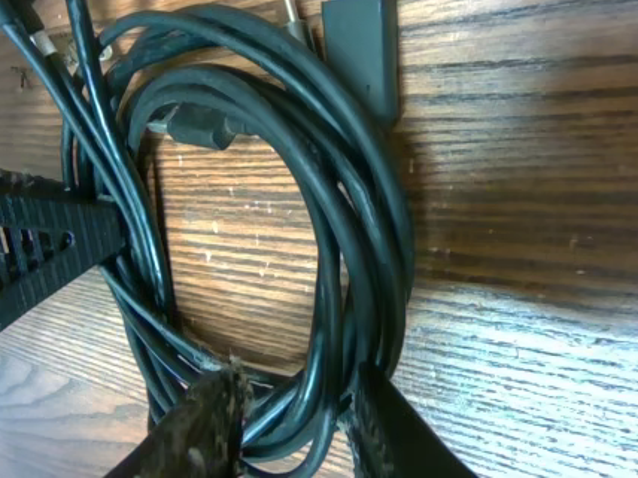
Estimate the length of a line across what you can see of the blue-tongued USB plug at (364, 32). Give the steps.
Physical size ≈ 1.6 cm
Edge pixels: (324, 34), (397, 32)
Apparent size = √((397 - 324)² + (34 - 32)²) = 73 px
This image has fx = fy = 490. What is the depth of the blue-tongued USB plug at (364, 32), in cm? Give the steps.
Depth = focal length · physical size / apparent size = 490 · 1.6 / 73 = 10.7 cm
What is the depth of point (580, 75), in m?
0.087
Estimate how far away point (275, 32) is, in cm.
10.2
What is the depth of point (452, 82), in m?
0.099
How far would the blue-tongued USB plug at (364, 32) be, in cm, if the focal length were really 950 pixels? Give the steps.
Depth = focal length · physical size / apparent size = 950 · 1.6 / 73 = 20.8 cm
